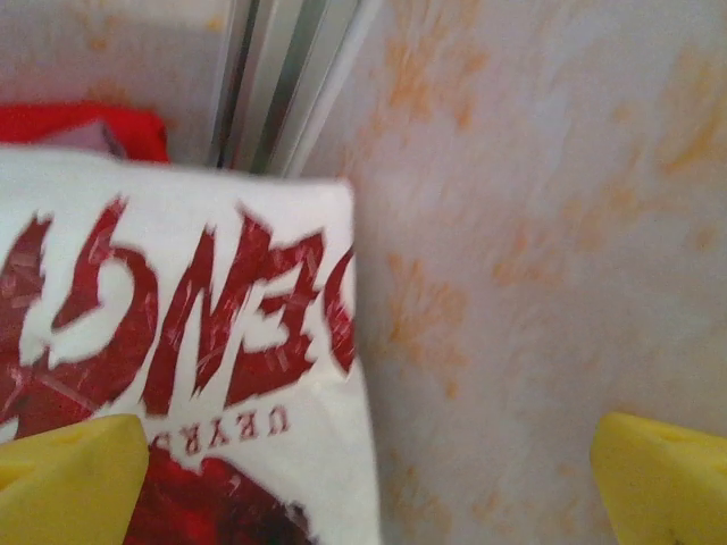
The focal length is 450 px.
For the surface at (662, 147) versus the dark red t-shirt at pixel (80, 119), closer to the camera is the surface at (662, 147).
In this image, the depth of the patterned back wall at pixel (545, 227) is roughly 11.5 cm.
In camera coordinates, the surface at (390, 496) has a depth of 21.7 cm.
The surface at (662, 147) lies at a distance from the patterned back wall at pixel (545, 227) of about 3.3 cm.
